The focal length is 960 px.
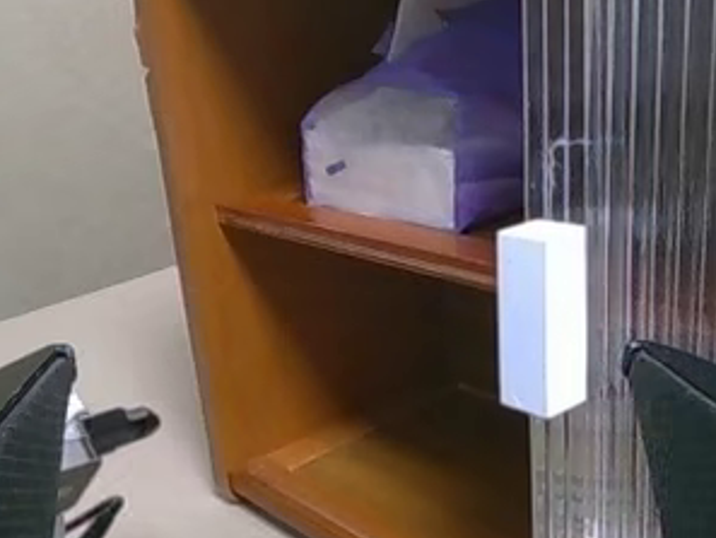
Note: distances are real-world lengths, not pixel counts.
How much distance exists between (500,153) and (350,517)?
0.173m

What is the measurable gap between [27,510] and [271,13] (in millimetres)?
378

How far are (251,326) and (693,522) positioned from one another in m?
0.375

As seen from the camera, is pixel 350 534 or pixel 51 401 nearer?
pixel 51 401

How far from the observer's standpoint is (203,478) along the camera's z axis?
0.507 m

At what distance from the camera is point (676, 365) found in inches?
4.01

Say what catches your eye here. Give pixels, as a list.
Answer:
- cabinet (312,61)

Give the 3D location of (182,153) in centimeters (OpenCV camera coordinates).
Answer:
(-7.9, -5.1, 42.2)

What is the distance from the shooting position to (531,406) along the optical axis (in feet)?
0.937

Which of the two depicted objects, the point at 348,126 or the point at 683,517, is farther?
the point at 348,126

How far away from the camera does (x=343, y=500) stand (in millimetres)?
438

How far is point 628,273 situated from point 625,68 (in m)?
0.056

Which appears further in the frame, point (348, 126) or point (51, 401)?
point (348, 126)

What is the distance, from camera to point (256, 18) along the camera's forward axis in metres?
0.434

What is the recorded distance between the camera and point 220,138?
432 mm

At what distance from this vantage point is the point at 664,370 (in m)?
0.102

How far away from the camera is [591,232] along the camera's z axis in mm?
278

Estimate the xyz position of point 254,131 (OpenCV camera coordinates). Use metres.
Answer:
(-0.048, -0.063, 0.442)
